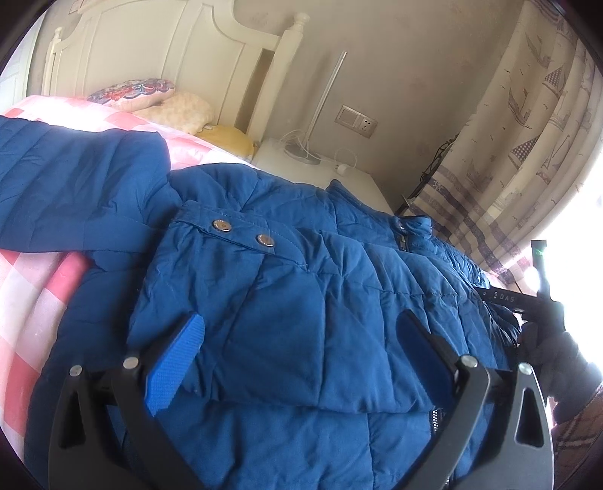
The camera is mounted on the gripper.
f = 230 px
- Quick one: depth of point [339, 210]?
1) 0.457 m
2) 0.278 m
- 2
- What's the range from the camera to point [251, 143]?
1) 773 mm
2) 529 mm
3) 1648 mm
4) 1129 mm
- 1
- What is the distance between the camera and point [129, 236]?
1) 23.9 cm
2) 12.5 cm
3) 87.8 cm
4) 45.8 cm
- 2
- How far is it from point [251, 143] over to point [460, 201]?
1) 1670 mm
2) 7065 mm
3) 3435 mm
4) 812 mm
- 4
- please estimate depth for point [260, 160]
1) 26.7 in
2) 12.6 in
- 1
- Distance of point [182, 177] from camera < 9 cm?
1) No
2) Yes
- 1
